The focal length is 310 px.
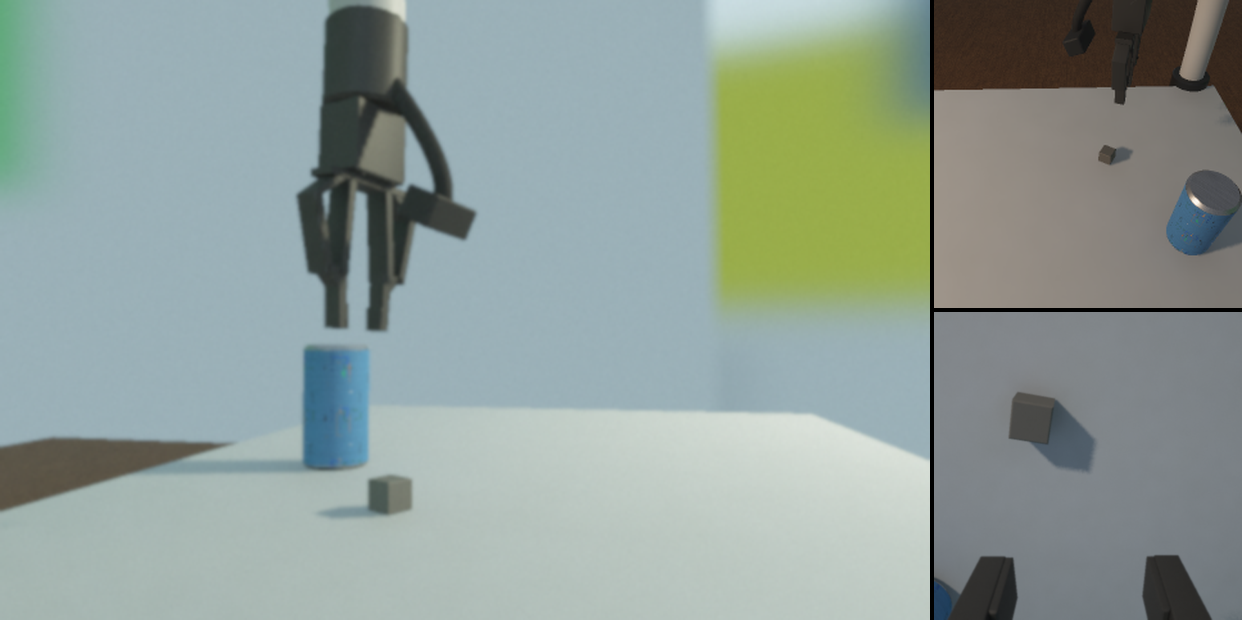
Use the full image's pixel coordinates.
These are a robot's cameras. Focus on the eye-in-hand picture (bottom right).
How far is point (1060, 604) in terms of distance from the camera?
27.6 cm

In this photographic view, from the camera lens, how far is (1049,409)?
18.0 cm

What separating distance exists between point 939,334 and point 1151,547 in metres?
0.213

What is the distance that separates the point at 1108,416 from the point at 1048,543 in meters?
0.112

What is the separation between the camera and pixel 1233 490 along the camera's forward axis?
23.9 centimetres

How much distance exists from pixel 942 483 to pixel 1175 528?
0.179 m

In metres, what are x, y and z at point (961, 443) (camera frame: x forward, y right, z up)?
(0.210, -0.085, 0.015)

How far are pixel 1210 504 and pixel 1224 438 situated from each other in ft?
0.179

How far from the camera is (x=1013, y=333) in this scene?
18.4 cm

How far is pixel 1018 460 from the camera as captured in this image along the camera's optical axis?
21.8cm

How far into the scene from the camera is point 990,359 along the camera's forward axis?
0.622 feet

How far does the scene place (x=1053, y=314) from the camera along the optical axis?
0.182 metres

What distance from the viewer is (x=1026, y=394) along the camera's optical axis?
194mm

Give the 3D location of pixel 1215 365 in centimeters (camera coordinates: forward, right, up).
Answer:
(20.0, 8.2, 6.4)

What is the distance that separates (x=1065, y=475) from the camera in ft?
0.737

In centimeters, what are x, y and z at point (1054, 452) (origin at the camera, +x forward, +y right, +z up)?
(21.7, -2.3, 0.9)
